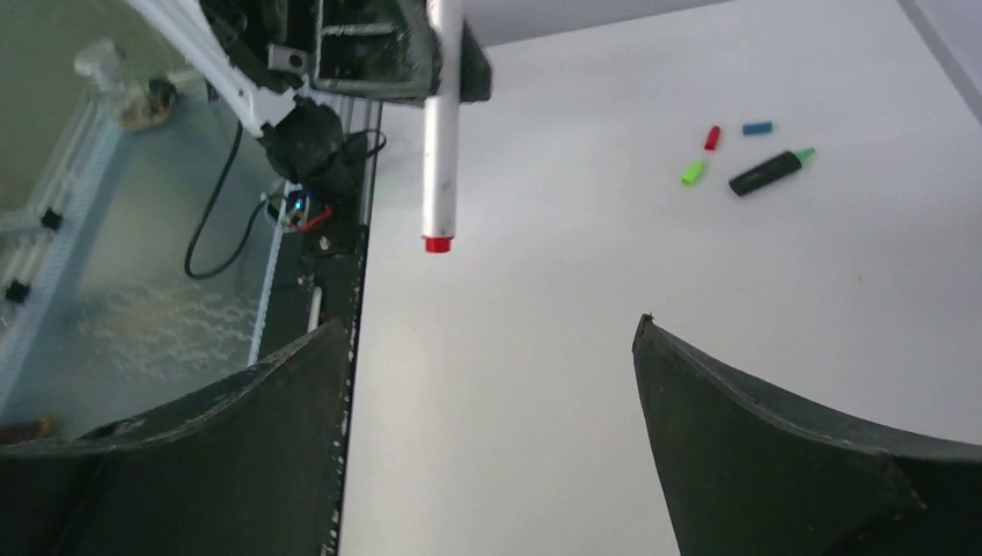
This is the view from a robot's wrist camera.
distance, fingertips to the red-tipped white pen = 3.3 in.
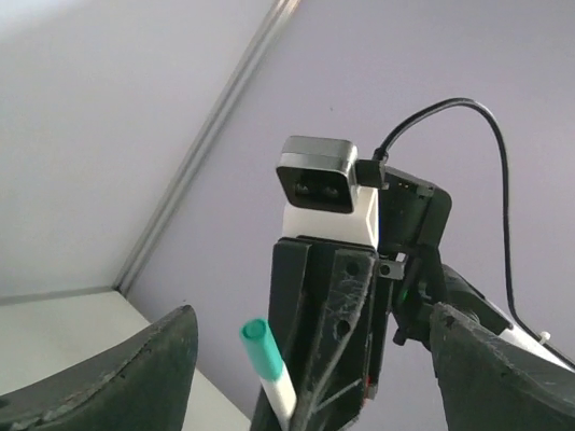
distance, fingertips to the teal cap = 1.5 in.
